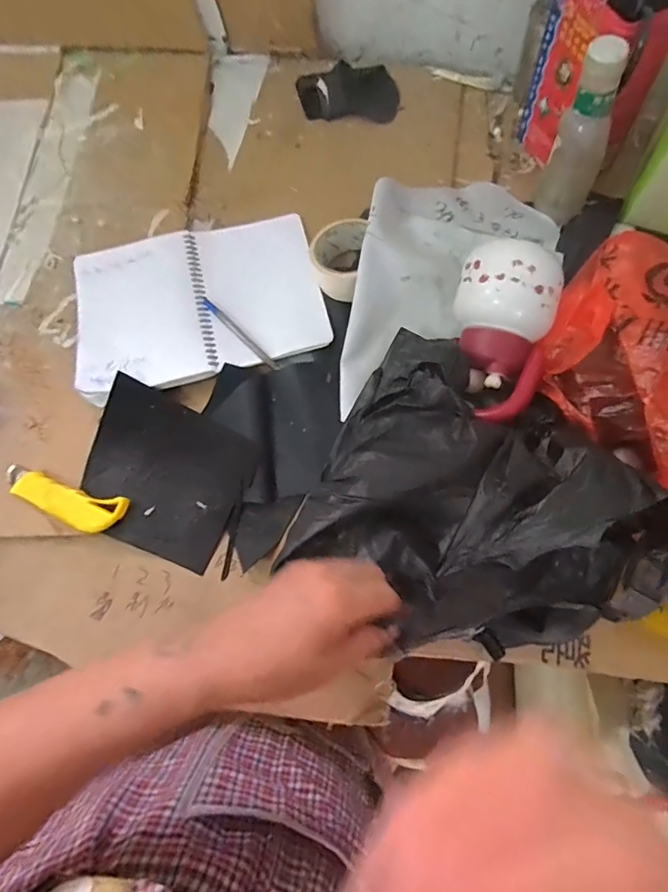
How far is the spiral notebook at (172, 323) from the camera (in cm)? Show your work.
Edge pixels: (75, 356), (322, 294)
Physical size ≈ 30.8 cm
Size in pixels = √((322 - 75)² + (356 - 294)²) = 255 px
Focal length ≈ 470 px
Distance = focal length × physical size / size in pixels = 470 × 30.8 / 255 = 56.8 cm
